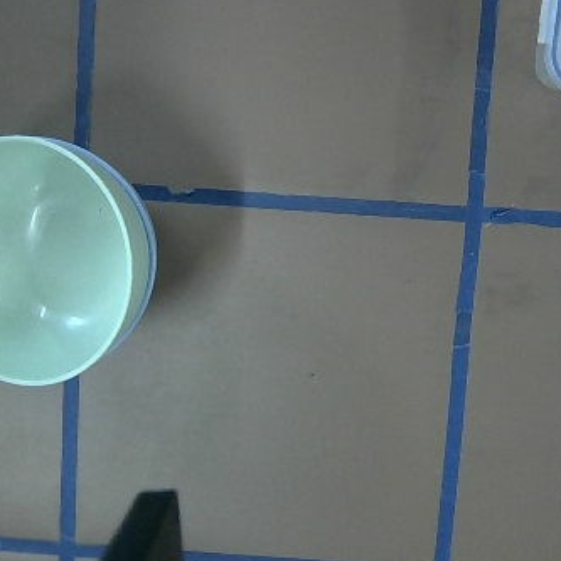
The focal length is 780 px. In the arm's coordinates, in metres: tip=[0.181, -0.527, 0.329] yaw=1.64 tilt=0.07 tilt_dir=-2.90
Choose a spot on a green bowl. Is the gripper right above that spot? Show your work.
Green bowl: at (26, 260)
Where the gripper would land: (383, 293)
Offset right in the picture ≈ -0.222 m
Offset up in the picture ≈ 0.026 m
Picture right, in the arm's axes = (cos(yaw), sin(yaw)) = (cos(1.64), sin(1.64)) = (-0.069, 0.998)
Picture up, in the arm's axes = (-sin(yaw), cos(yaw)) = (-0.998, -0.069)
Move = offset right · picture right + offset up · picture up = -0.222 · (-0.069, 0.998) + 0.026 · (-0.998, -0.069) = (-0.011, -0.223) m
Goal = tip + move = (0.181, -0.527) + (-0.011, -0.223) = (0.170, -0.750) m
Distance to move = √((-0.011)² + (-0.223)²) = 0.223 m
Lined up (within 0.02 m)? 0.223 ≥ 0.02, so no
